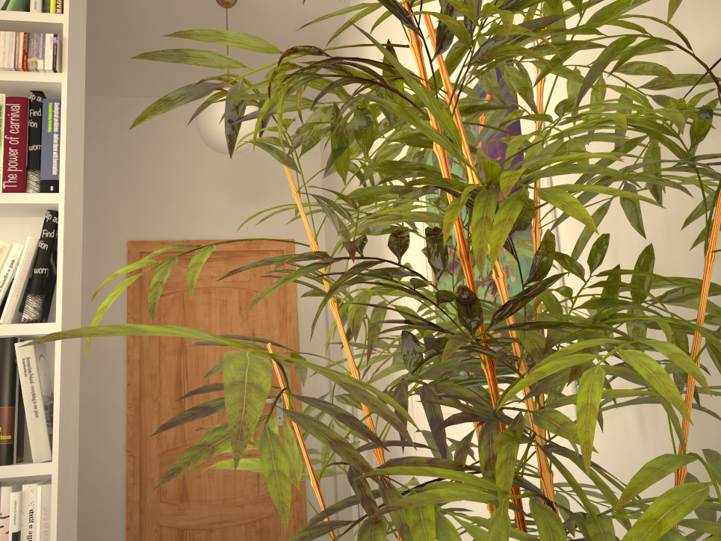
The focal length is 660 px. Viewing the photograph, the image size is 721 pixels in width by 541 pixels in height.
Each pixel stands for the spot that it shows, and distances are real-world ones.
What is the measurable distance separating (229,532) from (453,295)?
3419 mm

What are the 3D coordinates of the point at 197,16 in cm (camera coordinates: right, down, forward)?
(-76, -120, 312)

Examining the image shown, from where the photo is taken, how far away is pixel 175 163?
3.85m

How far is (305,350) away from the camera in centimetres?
379

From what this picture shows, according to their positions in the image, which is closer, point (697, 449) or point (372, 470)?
point (372, 470)

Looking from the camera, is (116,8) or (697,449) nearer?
(697,449)

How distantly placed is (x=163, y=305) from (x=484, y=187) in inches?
135

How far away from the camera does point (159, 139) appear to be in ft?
12.7

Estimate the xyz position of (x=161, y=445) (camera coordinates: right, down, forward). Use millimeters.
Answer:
(-1064, 939, 3555)

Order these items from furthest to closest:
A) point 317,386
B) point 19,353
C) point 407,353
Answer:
1. point 317,386
2. point 19,353
3. point 407,353

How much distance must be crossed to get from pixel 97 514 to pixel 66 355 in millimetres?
1980

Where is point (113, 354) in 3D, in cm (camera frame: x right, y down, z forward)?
(-133, 45, 357)

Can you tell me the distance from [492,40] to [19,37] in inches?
67.8

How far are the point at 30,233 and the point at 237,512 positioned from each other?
2.18m

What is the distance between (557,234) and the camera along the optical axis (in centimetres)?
126

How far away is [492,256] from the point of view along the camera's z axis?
425 millimetres

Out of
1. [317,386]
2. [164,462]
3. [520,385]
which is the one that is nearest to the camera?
[520,385]

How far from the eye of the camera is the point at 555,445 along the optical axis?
0.49 m

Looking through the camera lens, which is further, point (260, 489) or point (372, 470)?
point (260, 489)

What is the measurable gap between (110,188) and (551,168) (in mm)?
3618

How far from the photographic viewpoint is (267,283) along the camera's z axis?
12.6ft

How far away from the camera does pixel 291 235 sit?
3907mm

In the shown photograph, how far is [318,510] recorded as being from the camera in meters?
3.63
